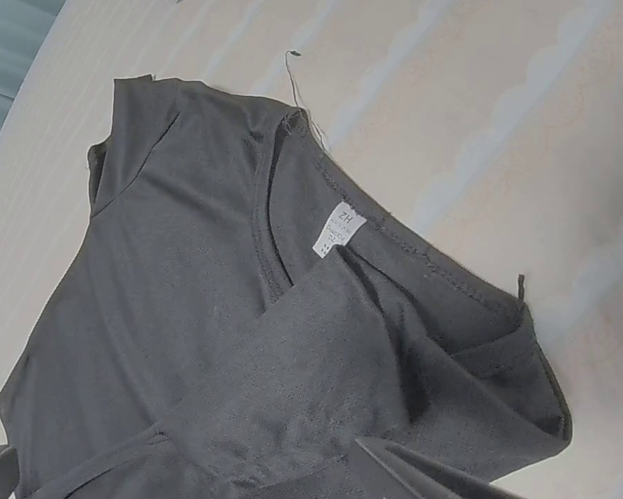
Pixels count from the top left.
the point at (314, 378) observed depth	18.3 cm
the point at (71, 136) depth from viewpoint	46.3 cm
depth reading for the point at (489, 414)	13.8 cm
spatial distance the point at (314, 378) to the point at (107, 24)	64.4 cm
depth at the point at (107, 24)	49.5 cm
